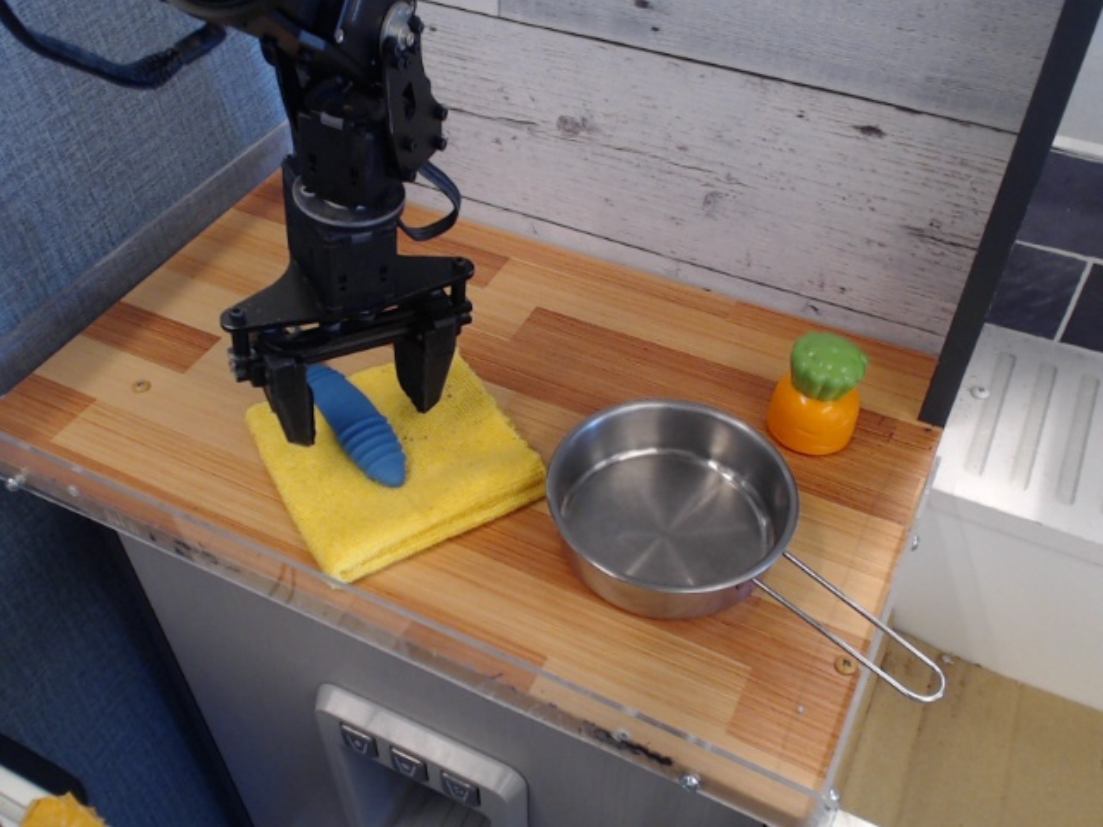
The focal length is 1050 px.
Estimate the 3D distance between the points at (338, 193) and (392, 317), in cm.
7.2
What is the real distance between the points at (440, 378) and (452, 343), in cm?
1.9
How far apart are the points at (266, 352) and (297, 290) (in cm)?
2.7
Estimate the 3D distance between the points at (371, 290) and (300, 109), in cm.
7.5
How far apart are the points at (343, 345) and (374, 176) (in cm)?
8.3
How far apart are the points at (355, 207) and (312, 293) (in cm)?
5.0
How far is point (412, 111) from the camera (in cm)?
35.7
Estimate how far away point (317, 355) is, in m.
0.415
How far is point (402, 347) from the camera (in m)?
0.457
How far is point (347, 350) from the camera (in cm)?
42.1
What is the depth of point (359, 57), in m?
0.316
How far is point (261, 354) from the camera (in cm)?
40.3
